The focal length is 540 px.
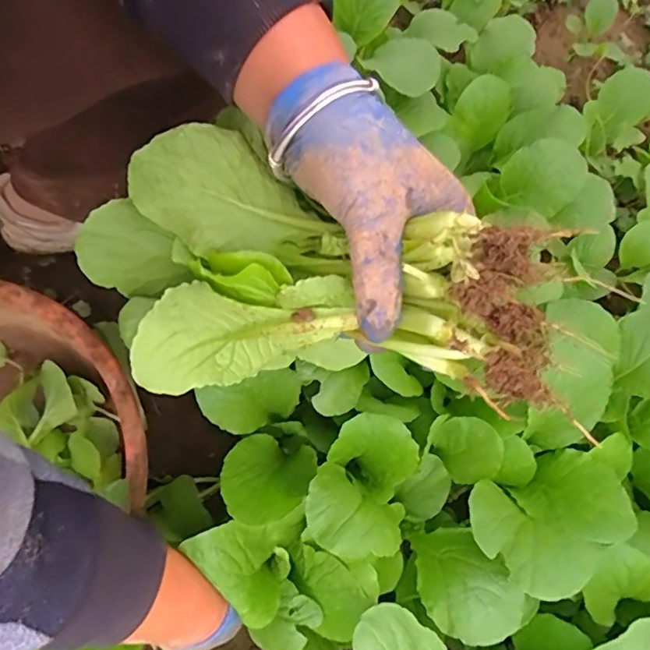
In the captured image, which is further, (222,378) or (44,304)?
(44,304)

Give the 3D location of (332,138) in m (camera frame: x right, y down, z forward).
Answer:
(0.003, -0.085, 0.245)

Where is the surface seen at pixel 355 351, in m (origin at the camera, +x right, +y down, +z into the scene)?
(0.024, 0.021, 0.432)

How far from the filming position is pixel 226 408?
0.446m

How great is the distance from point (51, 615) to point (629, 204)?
721 millimetres

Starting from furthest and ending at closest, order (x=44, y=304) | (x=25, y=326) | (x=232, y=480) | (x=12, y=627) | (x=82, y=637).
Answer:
(x=25, y=326) > (x=44, y=304) > (x=232, y=480) > (x=82, y=637) > (x=12, y=627)

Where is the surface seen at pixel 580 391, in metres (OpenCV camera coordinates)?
(0.228, 0.060, 0.481)

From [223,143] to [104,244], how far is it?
0.328 ft

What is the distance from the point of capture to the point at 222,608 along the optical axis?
0.427 m

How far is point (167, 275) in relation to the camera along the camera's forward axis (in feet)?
1.137

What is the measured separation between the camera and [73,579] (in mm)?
297

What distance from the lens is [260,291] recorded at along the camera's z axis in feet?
0.918

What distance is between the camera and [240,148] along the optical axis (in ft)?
0.984

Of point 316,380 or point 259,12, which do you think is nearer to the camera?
point 259,12

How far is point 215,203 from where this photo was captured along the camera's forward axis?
0.972ft

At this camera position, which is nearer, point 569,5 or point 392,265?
point 392,265

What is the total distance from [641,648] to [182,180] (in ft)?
1.531

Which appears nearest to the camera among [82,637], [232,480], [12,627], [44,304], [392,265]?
[392,265]

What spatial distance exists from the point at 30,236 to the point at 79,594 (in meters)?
0.441

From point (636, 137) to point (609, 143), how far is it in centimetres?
2.9

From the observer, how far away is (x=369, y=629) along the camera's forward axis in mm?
402

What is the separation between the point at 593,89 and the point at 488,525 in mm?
520

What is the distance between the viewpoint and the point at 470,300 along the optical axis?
227mm
